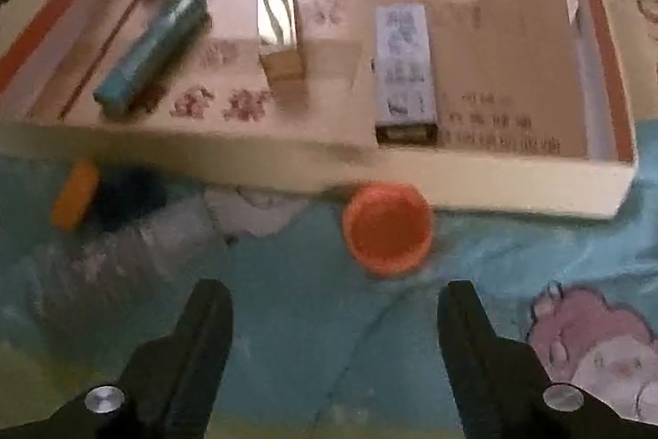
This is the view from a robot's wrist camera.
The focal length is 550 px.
Please work out how wide the orange cap at column 385, row 218 is. 30 millimeters
Checking: how far is the orange cap at column 385, row 218 from the shallow orange-rimmed cardboard tray at column 533, row 102? Close to 88 millimeters.
